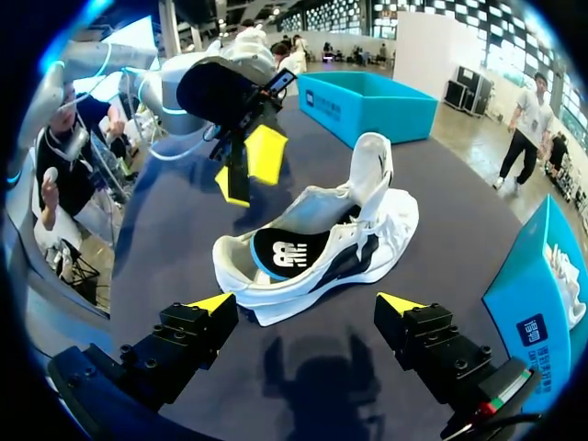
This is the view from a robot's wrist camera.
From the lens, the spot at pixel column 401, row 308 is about 8 centimetres away.
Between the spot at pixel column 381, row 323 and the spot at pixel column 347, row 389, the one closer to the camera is the spot at pixel column 381, row 323.
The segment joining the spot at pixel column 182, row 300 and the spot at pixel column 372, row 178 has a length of 31 centimetres.
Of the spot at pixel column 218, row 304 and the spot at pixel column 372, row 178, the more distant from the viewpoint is the spot at pixel column 372, row 178.
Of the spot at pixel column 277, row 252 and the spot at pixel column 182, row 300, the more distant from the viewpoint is the spot at pixel column 182, row 300.
